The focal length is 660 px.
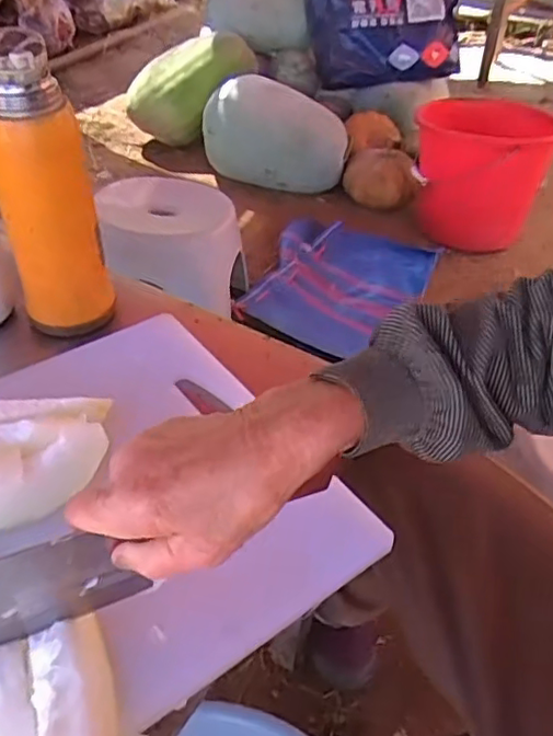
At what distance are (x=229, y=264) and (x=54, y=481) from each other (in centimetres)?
98.9

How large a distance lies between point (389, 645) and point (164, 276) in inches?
33.46

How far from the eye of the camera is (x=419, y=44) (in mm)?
2085

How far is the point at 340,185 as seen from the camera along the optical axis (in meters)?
2.017

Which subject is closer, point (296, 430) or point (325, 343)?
point (296, 430)

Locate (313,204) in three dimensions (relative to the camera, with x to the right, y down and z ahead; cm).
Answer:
(11.3, -49.3, 197.2)

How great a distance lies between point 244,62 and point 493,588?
2.116 metres

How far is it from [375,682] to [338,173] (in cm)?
150.7

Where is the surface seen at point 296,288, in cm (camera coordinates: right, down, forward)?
(4.6, -18.5, 152.9)

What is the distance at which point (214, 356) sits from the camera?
613 millimetres

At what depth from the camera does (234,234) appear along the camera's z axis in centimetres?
138.9

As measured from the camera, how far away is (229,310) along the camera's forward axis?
4.886 feet

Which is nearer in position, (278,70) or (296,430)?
(296,430)

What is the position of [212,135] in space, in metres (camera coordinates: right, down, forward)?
(-0.187, -0.687, 1.939)

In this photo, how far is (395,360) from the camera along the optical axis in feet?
1.144

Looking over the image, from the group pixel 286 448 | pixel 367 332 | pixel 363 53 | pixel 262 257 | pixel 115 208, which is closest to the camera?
pixel 286 448

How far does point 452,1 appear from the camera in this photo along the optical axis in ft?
7.125

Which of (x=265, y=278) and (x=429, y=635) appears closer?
(x=429, y=635)

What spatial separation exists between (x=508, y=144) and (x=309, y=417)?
1457 millimetres

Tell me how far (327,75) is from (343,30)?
170 mm

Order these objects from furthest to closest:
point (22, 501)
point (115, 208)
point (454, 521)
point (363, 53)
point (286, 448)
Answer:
point (363, 53), point (115, 208), point (454, 521), point (22, 501), point (286, 448)

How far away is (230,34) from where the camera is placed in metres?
2.075

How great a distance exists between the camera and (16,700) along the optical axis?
343 mm
